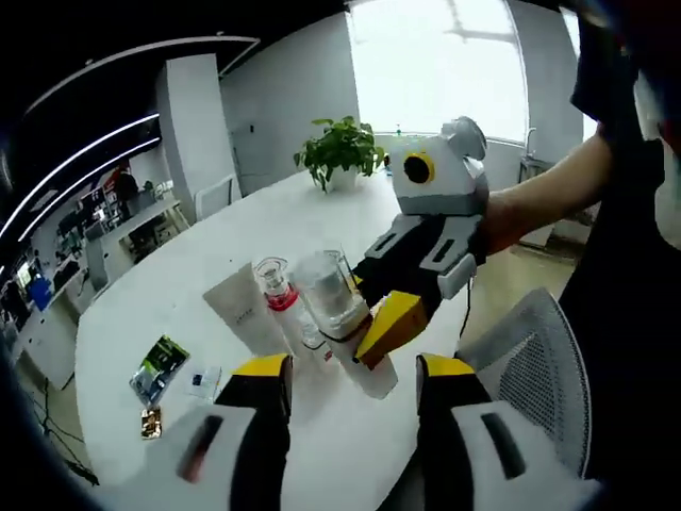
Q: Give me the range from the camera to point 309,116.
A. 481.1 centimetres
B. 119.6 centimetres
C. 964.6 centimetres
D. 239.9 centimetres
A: D
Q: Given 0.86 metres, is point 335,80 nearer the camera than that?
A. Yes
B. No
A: B
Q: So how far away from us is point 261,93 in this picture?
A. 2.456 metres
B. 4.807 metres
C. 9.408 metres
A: A
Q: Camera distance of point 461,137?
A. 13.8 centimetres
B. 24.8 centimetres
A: A
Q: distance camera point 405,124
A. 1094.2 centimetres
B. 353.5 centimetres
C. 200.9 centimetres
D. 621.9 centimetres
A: C
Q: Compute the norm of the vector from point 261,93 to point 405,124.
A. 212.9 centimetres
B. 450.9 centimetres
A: A
